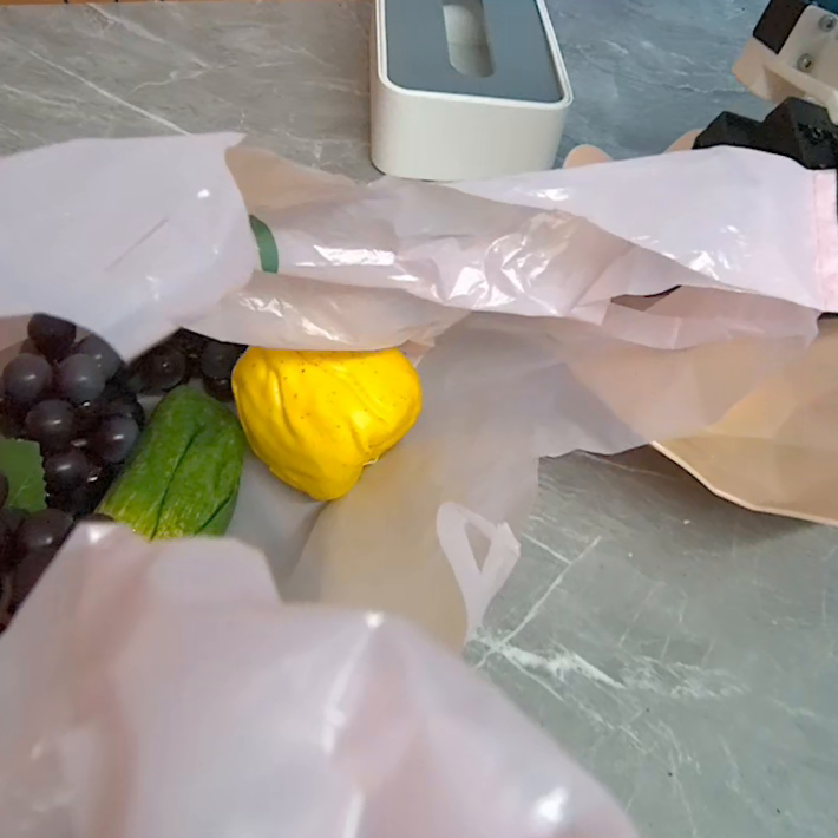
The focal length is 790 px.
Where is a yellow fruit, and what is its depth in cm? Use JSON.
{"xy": [325, 410], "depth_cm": 30.3}
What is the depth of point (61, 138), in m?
0.49
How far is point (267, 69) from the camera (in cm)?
58.0
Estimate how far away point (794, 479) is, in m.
0.39
